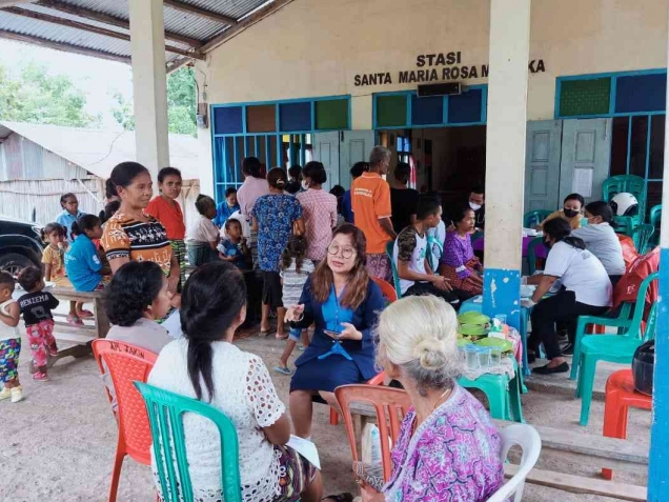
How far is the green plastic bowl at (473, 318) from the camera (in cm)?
319.3
